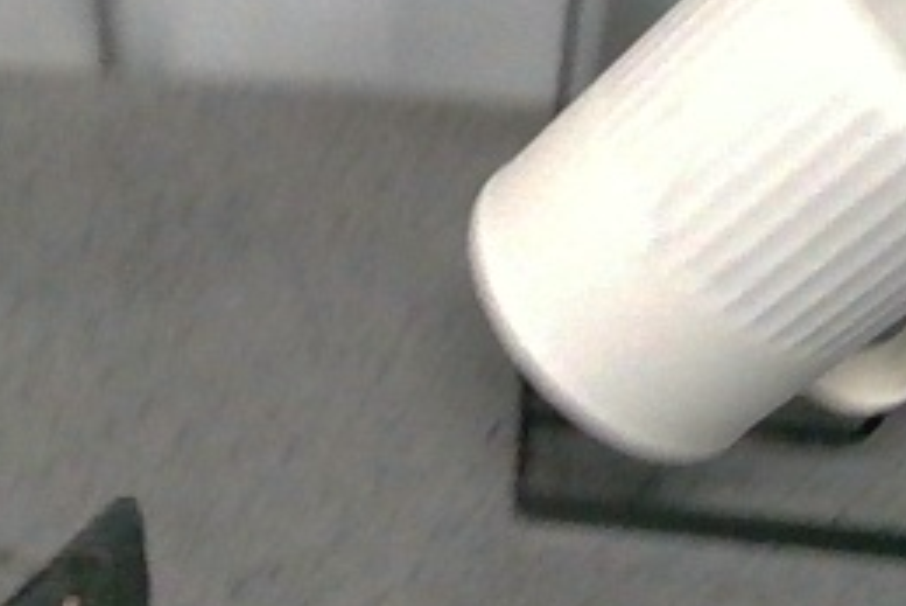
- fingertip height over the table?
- 22.2 cm
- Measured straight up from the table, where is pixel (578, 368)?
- 8.5 cm
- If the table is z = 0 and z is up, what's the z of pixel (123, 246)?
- 0.0 cm
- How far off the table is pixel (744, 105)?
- 14.4 cm
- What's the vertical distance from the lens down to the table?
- 31.0 cm
